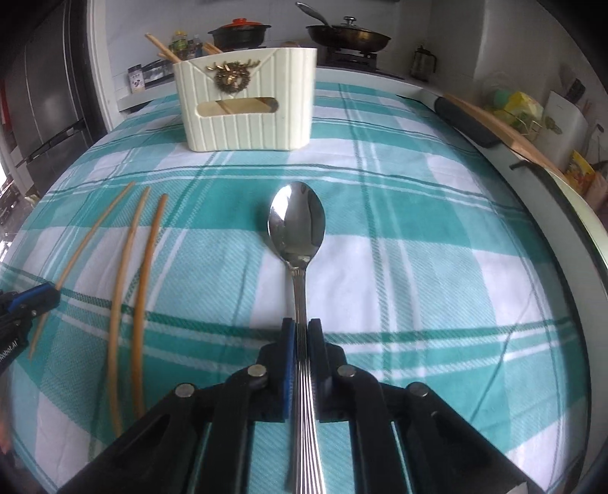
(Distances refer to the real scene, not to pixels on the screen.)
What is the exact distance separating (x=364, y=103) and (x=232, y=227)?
445mm

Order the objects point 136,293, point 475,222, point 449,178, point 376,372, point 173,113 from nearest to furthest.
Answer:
1. point 376,372
2. point 136,293
3. point 475,222
4. point 449,178
5. point 173,113

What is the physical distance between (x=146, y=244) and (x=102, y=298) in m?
0.058

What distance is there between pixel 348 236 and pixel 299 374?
0.107 metres

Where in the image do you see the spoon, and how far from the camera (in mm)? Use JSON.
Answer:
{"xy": [298, 228], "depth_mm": 161}

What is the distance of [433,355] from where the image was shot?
0.387 ft

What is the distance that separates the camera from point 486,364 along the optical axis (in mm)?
110

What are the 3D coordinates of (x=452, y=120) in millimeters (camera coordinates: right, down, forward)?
(339, -318, 364)

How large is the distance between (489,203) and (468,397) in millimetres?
241

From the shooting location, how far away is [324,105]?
0.385 metres

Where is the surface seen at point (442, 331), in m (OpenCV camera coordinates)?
(0.093, 0.044, 0.127)

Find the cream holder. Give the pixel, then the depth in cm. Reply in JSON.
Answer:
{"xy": [247, 103], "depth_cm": 20.5}

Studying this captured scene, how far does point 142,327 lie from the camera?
12.0 centimetres

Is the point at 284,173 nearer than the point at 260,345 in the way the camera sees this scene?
No

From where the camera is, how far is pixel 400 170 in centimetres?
23.8

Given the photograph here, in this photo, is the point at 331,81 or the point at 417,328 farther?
the point at 331,81

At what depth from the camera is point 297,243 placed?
0.521ft

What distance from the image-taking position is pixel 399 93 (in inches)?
20.01

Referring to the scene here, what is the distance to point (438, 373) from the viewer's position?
11.1 centimetres
